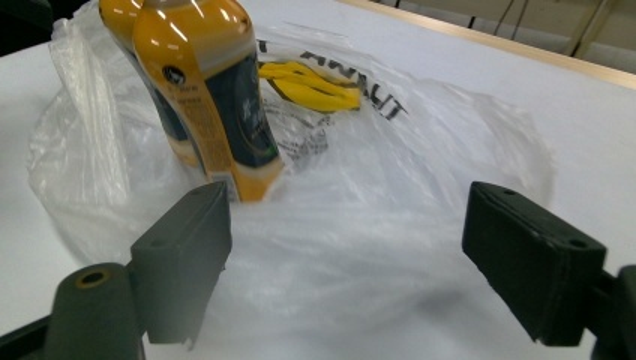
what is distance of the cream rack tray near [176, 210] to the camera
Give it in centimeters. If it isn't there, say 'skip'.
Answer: skip
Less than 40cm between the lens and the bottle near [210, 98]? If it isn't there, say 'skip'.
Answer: yes
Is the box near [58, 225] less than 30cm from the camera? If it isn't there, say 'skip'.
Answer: skip
